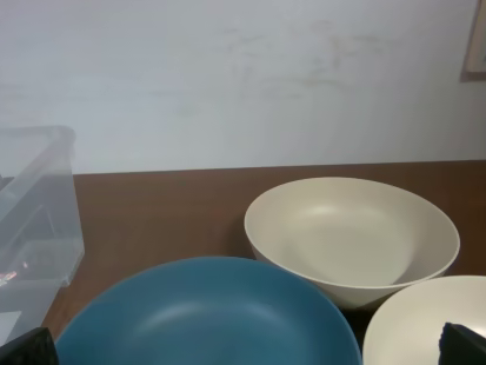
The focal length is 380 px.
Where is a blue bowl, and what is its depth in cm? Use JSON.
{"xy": [212, 340], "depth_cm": 31.1}
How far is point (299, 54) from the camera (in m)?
0.543
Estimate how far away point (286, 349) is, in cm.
29.7
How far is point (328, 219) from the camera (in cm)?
46.3
